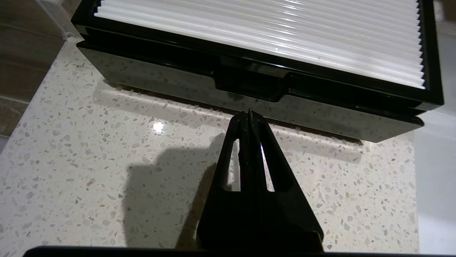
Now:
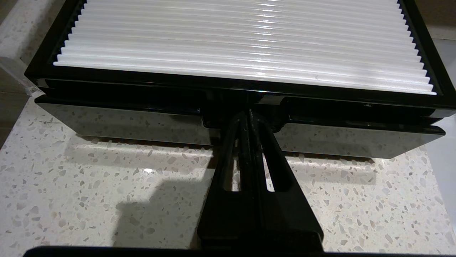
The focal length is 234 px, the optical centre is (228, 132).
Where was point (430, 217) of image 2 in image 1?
[400, 198]
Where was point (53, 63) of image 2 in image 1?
[94, 14]
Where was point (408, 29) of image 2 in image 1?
[418, 24]
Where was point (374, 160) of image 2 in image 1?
[363, 142]
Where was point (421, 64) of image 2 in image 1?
[420, 59]
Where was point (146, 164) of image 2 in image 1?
[161, 114]
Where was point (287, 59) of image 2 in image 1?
[296, 38]
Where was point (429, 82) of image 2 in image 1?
[422, 77]
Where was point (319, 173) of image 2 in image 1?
[310, 146]
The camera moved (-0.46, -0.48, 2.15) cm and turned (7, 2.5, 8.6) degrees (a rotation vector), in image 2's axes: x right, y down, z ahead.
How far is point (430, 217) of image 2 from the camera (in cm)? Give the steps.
Same point in image 1: (400, 198)
Lens distortion: small
Corrected for the turn = (400, 198) rotated by (-7, -2.5, -8.6) degrees = (400, 201)
Shift in x = 400 - 430 = -30 px
Pixels from centre = 400 - 228 = 172 px
Depth = (focal length * move right - pixels from centre * move ahead) / shift = (234 * (-0.46) - 172 * 2.15) / (-30) = (-107.64 - 369.8) / (-30) = -477.44 / (-30) = 15.9 cm
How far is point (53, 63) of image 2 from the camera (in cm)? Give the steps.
Same point in image 1: (94, 14)
Lens distortion: small
Corrected for the turn = (94, 14) rotated by (-7, -2.5, -8.6) degrees = (73, 66)
Shift in x = 73 - 53 = 20 px
Pixels from centre = 73 - 228 = -155 px
Depth = (focal length * move right - pixels from centre * move ahead) / shift = (234 * (-0.46) - (-155) * 2.15) / 20 = (-107.64 - (-333.25)) / 20 = 225.61 / 20 = 11.3 cm
